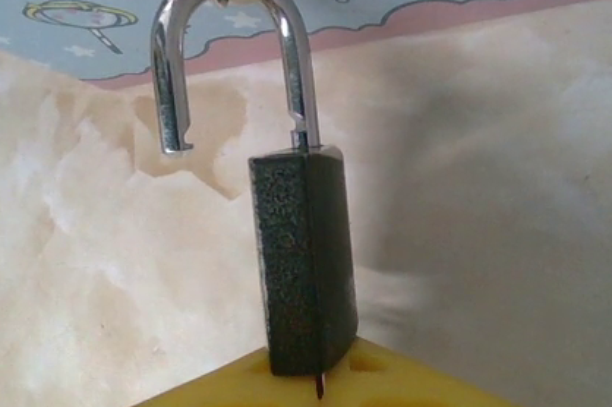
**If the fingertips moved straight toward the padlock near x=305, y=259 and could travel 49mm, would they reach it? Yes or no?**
yes

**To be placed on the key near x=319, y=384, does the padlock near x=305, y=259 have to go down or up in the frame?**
down

